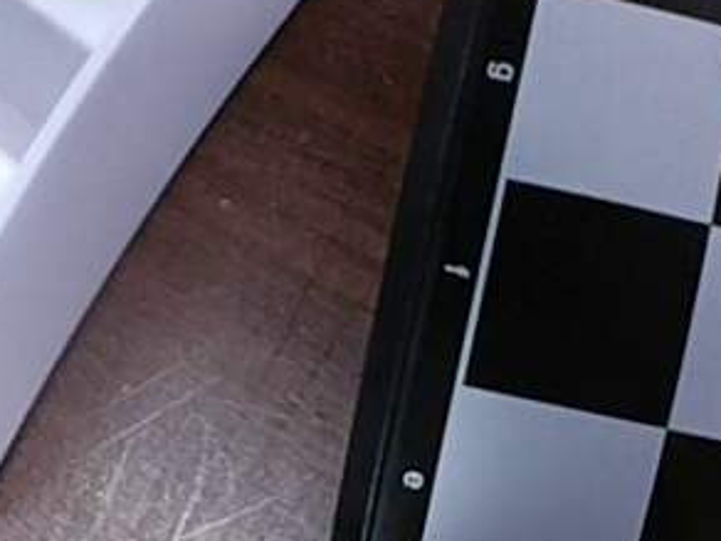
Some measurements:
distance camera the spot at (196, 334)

approximately 5.8 inches

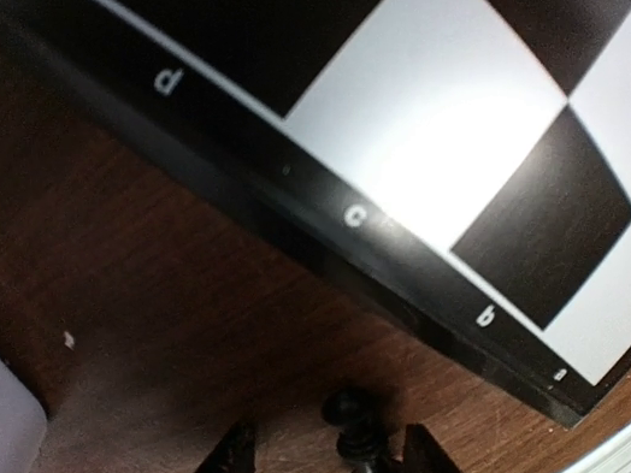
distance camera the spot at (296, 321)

approximately 3.2 inches

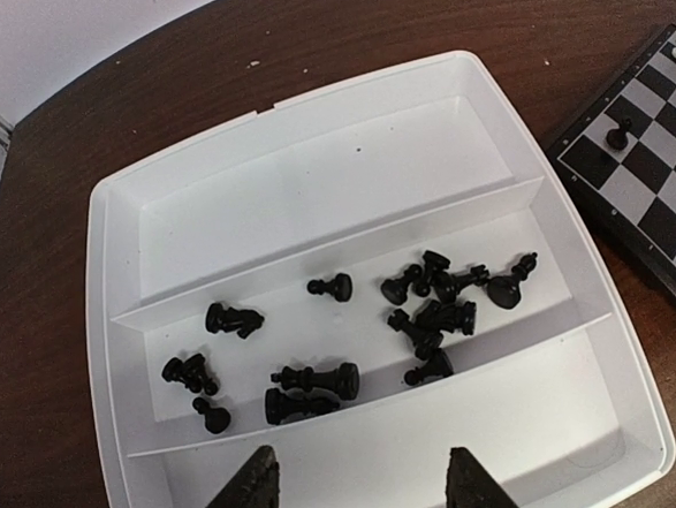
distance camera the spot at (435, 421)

approximately 7.0 inches

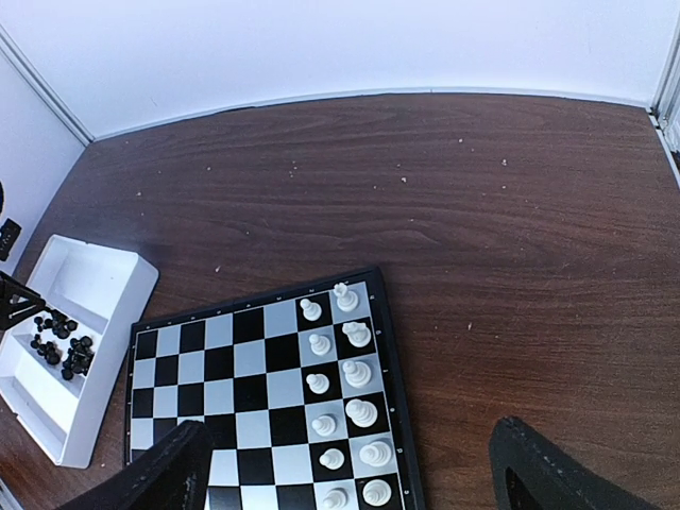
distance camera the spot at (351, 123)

approximately 17.7 inches

